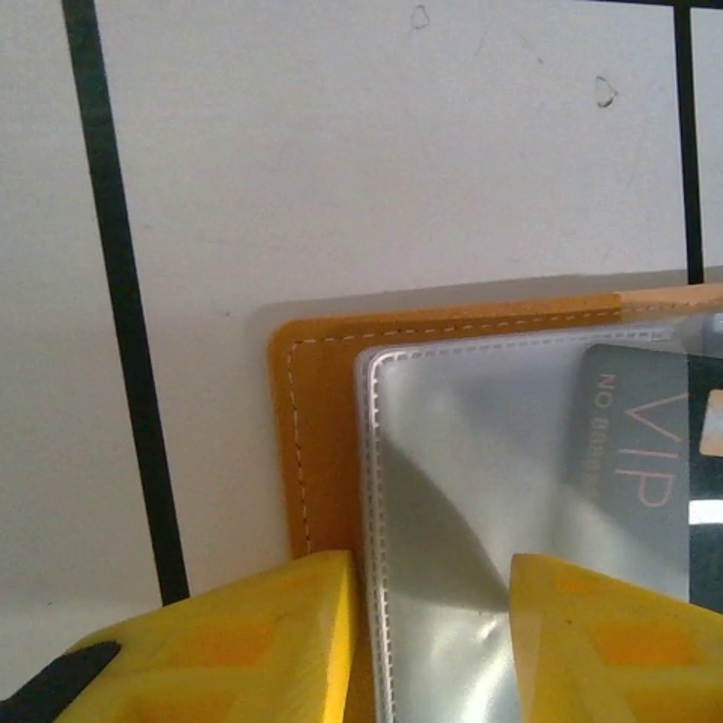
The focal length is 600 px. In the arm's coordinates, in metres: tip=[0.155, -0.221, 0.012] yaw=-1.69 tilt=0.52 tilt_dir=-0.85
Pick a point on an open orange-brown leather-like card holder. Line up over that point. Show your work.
Open orange-brown leather-like card holder: at (318, 437)
Spot straight below the gripper: (427, 582)
Offset right in the image ≈ -0.016 m
Offset up in the image ≈ 0.023 m
Image right, in the arm's axes = (cos(yaw), sin(yaw)) = (cos(-1.69), sin(-1.69)) = (-0.119, -0.993)
Image up, in the arm's axes = (-sin(yaw), cos(yaw)) = (0.993, -0.119)
Move = offset right * image right + offset up * image up = -0.016 * (-0.119, -0.993) + 0.023 * (0.993, -0.119) = (0.025, 0.013) m
Goal = tip + move = (0.155, -0.221) + (0.025, 0.013) = (0.180, -0.208) m
Distance to move = sqrt(0.025^2 + 0.013^2) = 0.028 m
Lined up before moving (within 0.02 m)? 0.028 >= 0.02, so no
